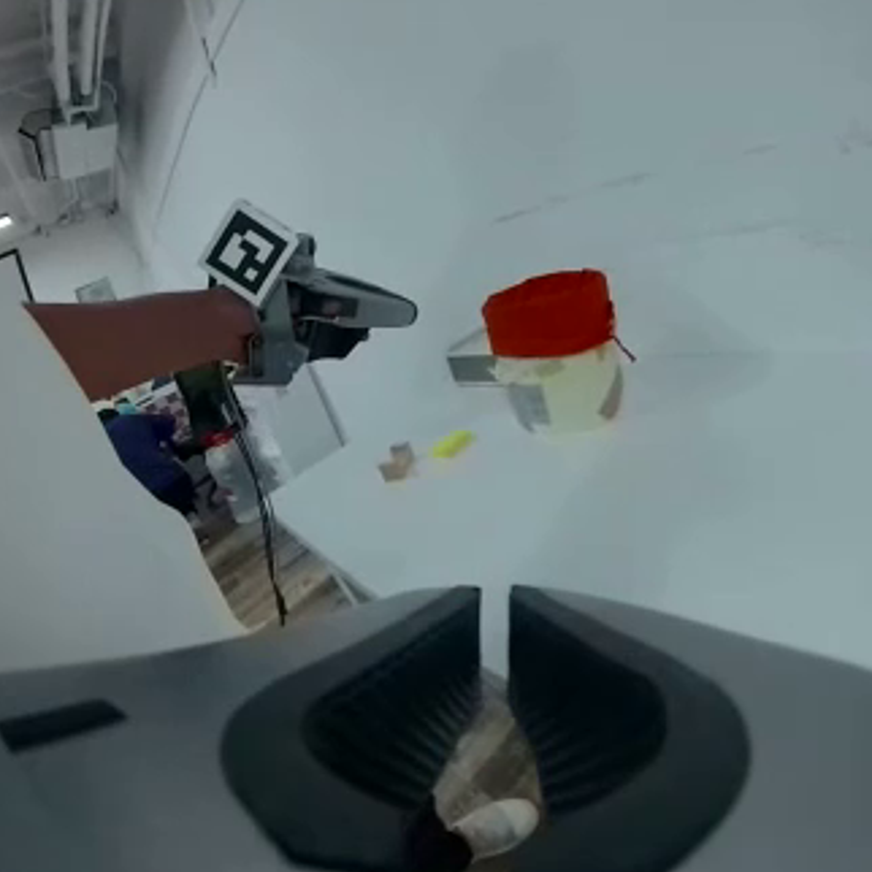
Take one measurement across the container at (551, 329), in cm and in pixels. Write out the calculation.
Physical size: about 16.3 cm
Edge pixels: (495, 366), (615, 343)
Apparent size = sqrt((615 - 495)^2 + (366 - 343)^2) = 122 px
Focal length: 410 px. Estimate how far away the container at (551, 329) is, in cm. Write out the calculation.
Distance from the camera = focal length * physical size / apparent size = 410 * 16.3 / 122 = 54.8 cm
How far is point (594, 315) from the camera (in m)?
0.508
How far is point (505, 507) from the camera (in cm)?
44.2
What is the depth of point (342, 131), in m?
0.935
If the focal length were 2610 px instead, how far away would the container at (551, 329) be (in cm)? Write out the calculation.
Distance from the camera = focal length * physical size / apparent size = 2610 * 16.3 / 122 = 348.7 cm
